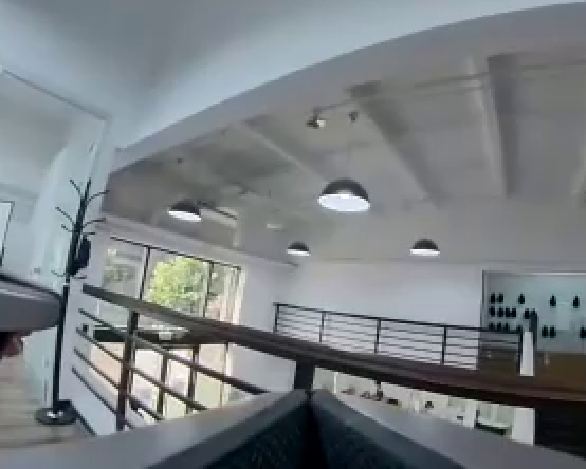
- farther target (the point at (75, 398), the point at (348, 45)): the point at (75, 398)
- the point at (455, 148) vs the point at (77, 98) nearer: the point at (77, 98)
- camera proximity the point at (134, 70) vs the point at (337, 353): the point at (337, 353)
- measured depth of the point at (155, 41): 270 centimetres
